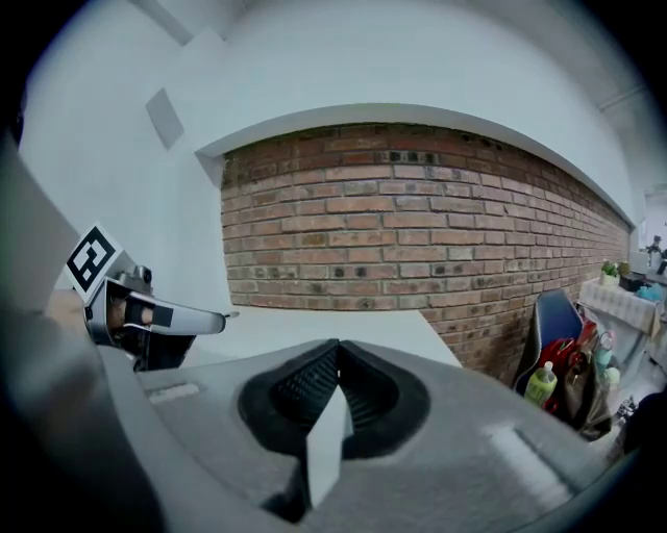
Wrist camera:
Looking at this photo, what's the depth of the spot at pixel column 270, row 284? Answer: 60.5 centimeters
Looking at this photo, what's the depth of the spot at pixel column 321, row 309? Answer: 59.0 centimeters
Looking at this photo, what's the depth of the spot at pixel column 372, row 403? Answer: 6.7 centimeters
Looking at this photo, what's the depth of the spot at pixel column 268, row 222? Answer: 57.6 centimeters
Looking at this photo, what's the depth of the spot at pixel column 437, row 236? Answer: 50.3 centimeters
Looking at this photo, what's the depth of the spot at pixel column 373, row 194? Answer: 51.5 centimeters
